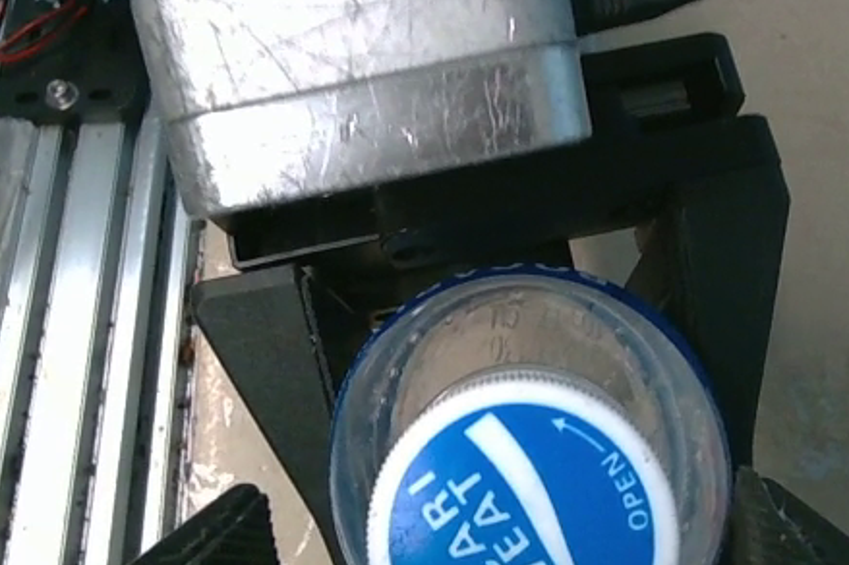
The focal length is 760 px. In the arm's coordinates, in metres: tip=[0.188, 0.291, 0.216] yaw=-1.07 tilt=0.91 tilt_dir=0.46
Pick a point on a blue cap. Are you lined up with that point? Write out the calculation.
Blue cap: pixel (525, 548)
Spot straight below the gripper: (501, 521)
Error right in the picture ≈ 0.001 m
Error up in the picture ≈ -0.005 m
Picture right, in the arm's axes = (cos(yaw), sin(yaw)) = (cos(-1.07), sin(-1.07)) = (0.480, -0.877)
Picture up, in the arm's axes = (-sin(yaw), cos(yaw)) = (0.877, 0.480)
Move = error right × picture right + error up × picture up = 0.001 × (0.480, -0.877) + (-0.005) × (0.877, 0.480) = (-0.004, -0.003) m
Goal = tip + move = (0.188, 0.291) + (-0.004, -0.003) = (0.184, 0.288) m
Distance to move = √((-0.004)² + (-0.003)²) = 0.005 m
Lined up (within 0.02 m)? 0.005 < 0.02, so yes
